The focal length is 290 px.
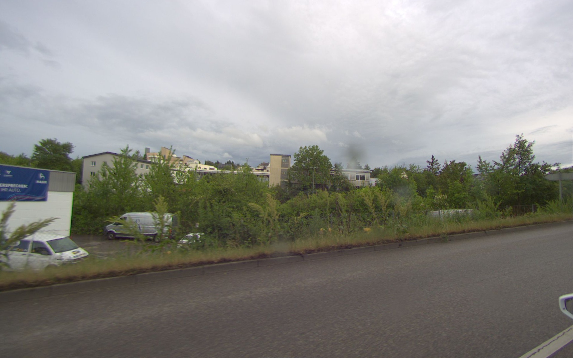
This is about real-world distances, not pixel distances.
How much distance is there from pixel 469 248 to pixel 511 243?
158cm

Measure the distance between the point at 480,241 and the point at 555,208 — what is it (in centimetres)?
1225

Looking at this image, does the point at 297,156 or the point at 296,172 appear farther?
the point at 297,156

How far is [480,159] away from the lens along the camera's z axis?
89.9 feet

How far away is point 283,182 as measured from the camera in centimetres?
7429

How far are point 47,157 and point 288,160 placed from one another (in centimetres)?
5754

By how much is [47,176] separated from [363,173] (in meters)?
65.4

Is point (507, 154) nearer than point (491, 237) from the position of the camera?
No

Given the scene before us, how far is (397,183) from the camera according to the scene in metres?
63.1

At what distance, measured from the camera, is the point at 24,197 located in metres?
18.5

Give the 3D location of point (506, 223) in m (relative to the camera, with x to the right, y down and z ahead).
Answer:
(7.79, 1.46, 10.50)

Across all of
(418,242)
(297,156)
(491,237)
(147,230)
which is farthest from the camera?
(297,156)

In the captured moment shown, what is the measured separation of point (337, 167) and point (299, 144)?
1087 centimetres

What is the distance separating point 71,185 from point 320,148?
179 feet

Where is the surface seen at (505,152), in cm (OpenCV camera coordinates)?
(1957, -249, 2655)

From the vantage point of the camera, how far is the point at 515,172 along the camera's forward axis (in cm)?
2728

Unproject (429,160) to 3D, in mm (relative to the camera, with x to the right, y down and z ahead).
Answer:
(34600, -4885, 72022)

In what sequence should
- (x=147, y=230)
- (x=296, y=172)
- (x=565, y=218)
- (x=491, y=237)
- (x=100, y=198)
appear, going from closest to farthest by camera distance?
(x=147, y=230) → (x=491, y=237) → (x=565, y=218) → (x=100, y=198) → (x=296, y=172)

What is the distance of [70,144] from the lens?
75.7 m

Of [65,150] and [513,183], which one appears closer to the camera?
[513,183]

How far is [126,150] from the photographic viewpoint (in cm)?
3167

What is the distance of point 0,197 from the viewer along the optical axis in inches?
674

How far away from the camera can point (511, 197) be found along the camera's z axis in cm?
2726
